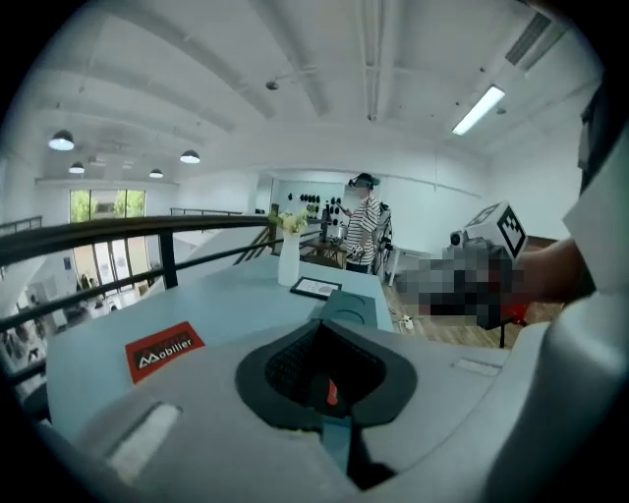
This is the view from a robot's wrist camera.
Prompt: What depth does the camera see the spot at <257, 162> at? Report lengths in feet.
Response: 11.8 feet

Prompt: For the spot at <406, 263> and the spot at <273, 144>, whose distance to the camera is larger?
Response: the spot at <273, 144>

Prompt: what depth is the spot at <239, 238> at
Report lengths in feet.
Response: 8.7 feet

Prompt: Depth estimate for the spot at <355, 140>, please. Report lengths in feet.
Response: 9.5 feet

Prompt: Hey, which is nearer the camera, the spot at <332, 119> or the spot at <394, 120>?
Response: the spot at <394, 120>

